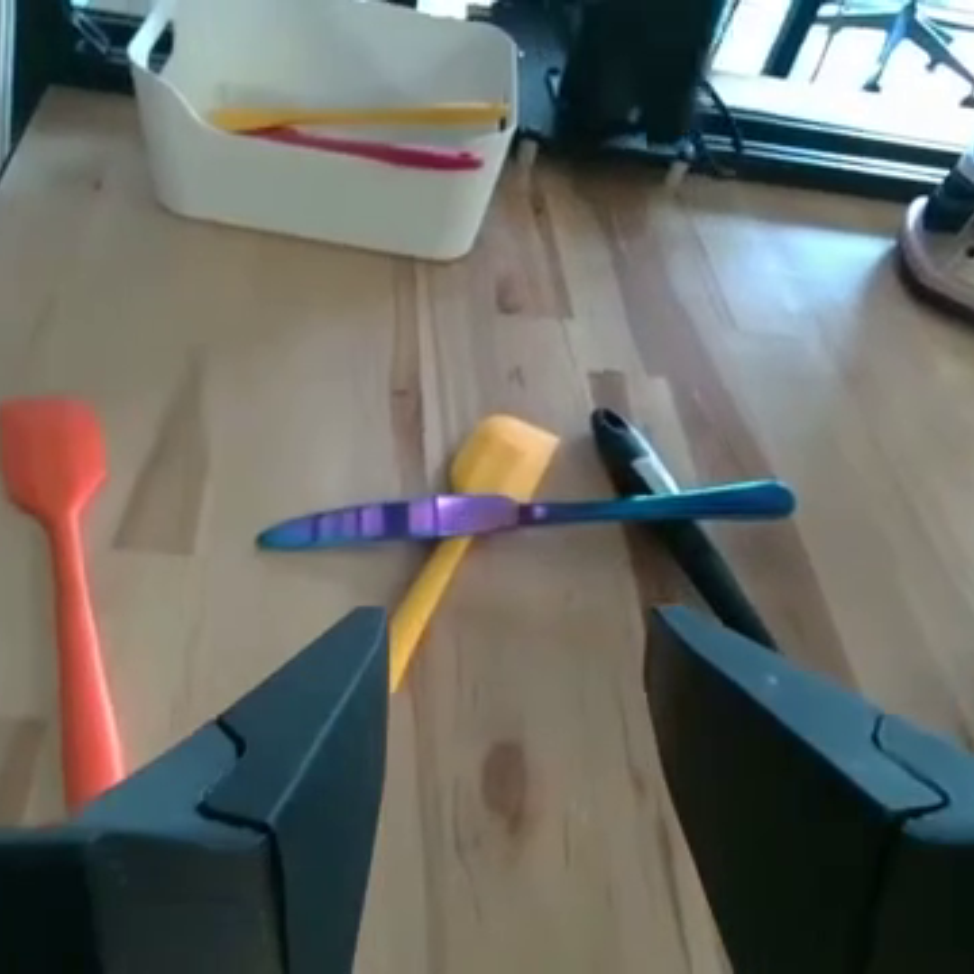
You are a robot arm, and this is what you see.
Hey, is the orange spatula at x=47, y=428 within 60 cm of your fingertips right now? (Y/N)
Y
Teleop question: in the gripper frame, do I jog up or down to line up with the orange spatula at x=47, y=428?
Go down.
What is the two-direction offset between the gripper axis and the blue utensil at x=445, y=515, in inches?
Move the gripper 0.4 in to the left and 3.2 in down.
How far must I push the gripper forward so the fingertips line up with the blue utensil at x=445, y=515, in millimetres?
I'd say 236 mm.
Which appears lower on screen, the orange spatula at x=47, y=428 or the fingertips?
In the photo, the fingertips appear lower than the orange spatula at x=47, y=428.
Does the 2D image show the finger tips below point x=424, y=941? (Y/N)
N.
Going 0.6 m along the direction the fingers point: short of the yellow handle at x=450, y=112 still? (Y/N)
N
